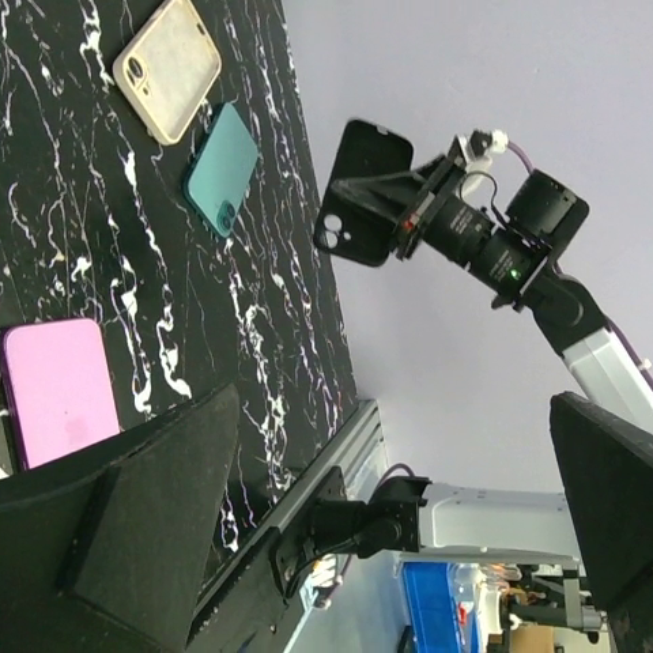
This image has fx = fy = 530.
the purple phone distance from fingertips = 11.3 inches
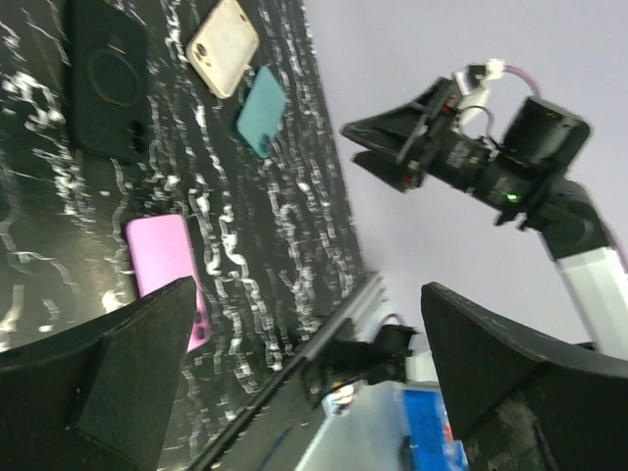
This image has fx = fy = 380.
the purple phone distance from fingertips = 11.3 inches
